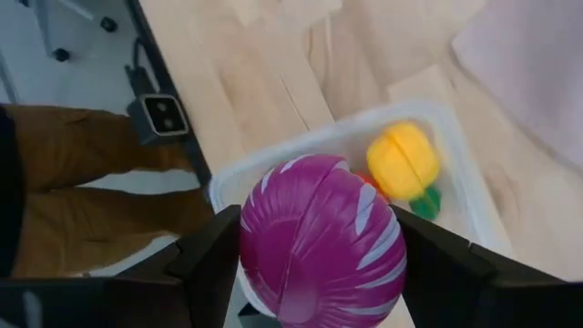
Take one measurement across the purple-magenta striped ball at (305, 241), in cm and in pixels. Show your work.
Real size ≈ 4.7 cm
Edge pixels: (241, 241), (404, 241)
Size in the image = 404 - 241 = 163 px
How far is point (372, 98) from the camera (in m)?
0.253
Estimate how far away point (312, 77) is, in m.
0.269
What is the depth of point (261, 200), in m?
0.088
